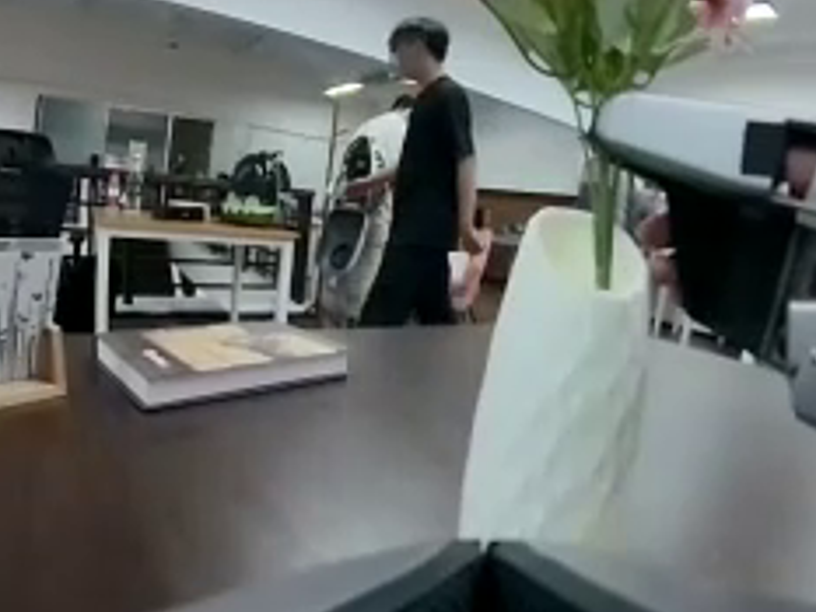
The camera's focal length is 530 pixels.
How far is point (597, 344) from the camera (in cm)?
19.5
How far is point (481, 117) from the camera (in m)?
6.49
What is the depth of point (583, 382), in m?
0.20
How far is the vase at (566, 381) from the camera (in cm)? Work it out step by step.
Actual size ≈ 6.3 cm
Opposite edges: (486, 367), (642, 395)
Apparent size = √((642 - 486)² + (395 - 367)²) = 158 px
Distance = focal length · actual size / apparent size = 530 · 6.3 / 158 = 21.1 cm
